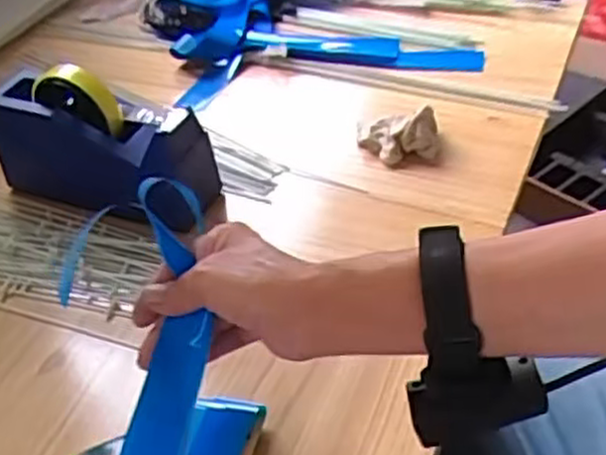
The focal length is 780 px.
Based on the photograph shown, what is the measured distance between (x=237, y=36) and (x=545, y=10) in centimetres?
34.9

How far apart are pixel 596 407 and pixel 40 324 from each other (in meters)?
0.416

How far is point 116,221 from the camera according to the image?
66.9cm

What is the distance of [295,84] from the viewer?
88.0 cm

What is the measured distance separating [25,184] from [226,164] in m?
0.188

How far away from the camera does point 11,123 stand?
680 mm

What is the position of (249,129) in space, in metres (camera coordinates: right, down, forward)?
(-0.061, -0.112, 0.896)

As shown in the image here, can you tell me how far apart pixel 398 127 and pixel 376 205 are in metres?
0.091

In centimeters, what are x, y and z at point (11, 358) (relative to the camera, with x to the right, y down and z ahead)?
(-22.3, 10.0, 59.5)

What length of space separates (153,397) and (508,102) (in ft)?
1.537

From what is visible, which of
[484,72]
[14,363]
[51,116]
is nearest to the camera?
[14,363]

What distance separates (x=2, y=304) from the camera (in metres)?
0.638

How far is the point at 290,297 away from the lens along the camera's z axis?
412mm

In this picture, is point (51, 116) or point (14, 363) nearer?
point (14, 363)

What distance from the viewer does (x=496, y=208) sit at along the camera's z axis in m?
0.663

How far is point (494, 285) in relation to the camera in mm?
379

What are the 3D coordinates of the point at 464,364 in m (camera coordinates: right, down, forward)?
(0.082, 0.070, 0.401)

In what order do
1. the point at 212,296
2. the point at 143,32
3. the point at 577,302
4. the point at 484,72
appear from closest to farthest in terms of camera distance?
the point at 577,302
the point at 212,296
the point at 484,72
the point at 143,32

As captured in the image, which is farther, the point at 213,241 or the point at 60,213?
the point at 60,213

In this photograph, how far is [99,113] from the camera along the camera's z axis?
0.664m

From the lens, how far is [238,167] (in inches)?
28.95

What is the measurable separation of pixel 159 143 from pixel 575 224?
0.369 m

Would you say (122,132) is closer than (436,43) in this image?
Yes
